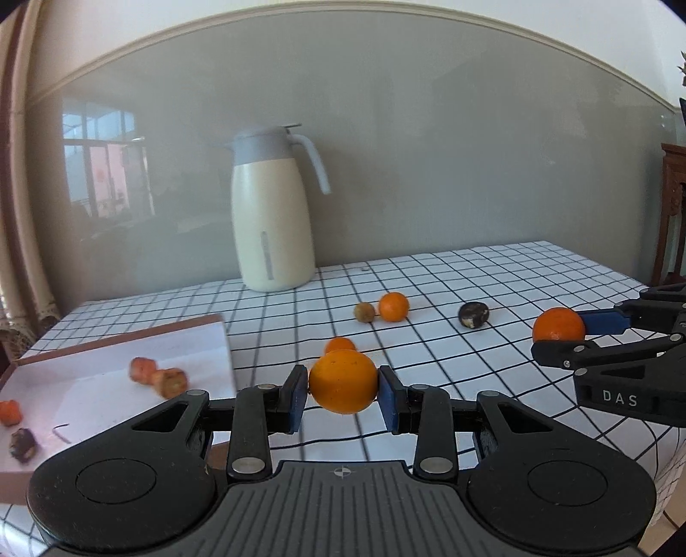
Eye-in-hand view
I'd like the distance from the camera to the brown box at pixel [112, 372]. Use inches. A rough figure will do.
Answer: 13 in.
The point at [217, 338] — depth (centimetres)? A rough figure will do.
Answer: 37 cm.
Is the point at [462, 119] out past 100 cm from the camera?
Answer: No.
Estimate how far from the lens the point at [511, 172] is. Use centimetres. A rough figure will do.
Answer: 64 cm.
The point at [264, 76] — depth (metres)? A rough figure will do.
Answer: 0.50 m.
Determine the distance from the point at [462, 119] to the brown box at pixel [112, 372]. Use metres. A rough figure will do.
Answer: 0.78 m.
